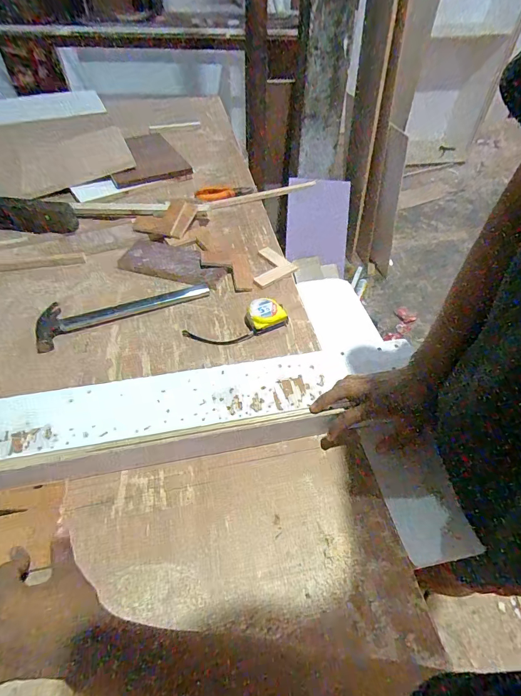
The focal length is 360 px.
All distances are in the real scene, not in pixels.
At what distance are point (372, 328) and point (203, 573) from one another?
18.57 inches

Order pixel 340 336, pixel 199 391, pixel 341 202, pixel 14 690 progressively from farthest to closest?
pixel 341 202
pixel 340 336
pixel 199 391
pixel 14 690

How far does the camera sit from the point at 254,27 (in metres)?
1.33

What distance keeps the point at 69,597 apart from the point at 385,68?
205.8 cm

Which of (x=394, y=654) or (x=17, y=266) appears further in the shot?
(x=17, y=266)

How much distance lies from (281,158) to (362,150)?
0.42 m

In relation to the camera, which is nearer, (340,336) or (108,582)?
(108,582)

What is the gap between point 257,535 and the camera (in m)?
0.44

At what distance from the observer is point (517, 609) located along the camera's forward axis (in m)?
0.37

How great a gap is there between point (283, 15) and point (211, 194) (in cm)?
95.7

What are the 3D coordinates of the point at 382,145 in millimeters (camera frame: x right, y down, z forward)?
(637, -1050, 1860)

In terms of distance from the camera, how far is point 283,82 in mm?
1573

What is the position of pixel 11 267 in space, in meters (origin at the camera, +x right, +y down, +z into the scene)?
(-0.544, -0.176, 0.782)

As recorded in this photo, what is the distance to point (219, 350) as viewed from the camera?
638 mm

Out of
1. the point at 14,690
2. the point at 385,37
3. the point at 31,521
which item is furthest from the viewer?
the point at 385,37

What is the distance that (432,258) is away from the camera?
227.9 cm

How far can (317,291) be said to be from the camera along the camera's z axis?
29.76 inches

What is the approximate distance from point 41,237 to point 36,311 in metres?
0.26

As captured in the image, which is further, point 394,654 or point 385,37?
point 385,37

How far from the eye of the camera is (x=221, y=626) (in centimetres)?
37.8

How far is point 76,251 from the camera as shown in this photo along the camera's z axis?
0.81m

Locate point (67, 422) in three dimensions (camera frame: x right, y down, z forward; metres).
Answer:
(-0.280, 0.108, 0.518)

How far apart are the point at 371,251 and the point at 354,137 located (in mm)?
615
